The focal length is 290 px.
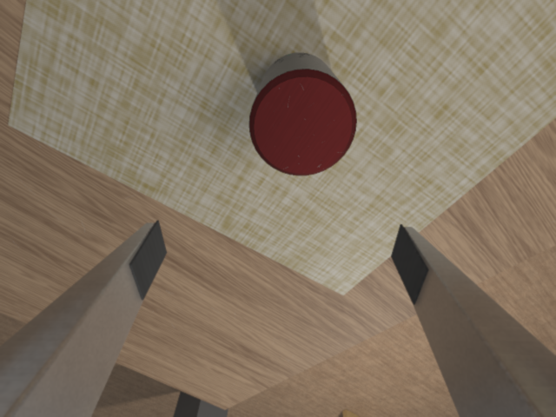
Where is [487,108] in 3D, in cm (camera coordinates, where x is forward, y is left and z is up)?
(29.3, -21.0, 10.0)

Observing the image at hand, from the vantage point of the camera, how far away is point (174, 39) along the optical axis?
0.267 metres

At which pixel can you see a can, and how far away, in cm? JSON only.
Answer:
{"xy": [301, 116], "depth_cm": 19.4}

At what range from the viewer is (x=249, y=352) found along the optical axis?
0.542 m

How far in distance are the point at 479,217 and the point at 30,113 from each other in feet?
1.731

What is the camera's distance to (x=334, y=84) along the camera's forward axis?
183 millimetres

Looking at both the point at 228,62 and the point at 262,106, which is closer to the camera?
the point at 262,106

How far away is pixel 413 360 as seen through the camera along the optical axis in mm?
2217

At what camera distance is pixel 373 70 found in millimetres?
277

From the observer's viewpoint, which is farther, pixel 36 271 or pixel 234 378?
pixel 234 378

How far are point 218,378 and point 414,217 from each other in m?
0.500

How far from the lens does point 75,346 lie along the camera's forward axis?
0.198 ft

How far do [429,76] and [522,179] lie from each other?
6.86 inches

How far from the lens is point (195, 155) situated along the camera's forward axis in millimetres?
329

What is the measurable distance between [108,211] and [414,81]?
1.257ft

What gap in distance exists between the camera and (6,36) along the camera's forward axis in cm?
27.0

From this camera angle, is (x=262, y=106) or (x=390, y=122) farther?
(x=390, y=122)

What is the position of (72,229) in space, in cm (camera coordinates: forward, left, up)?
(39.3, 27.6, -2.9)
